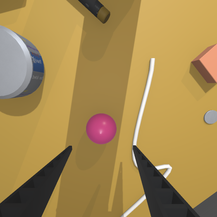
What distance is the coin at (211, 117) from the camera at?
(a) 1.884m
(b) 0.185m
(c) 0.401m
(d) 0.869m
b

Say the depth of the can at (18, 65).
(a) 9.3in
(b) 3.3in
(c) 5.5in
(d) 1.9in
c

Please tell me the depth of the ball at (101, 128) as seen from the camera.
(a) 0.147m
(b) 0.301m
a

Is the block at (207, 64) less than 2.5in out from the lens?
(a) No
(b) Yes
a

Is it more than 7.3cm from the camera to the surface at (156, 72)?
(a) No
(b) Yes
b

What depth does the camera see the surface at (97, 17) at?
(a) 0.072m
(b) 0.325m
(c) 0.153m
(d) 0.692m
c

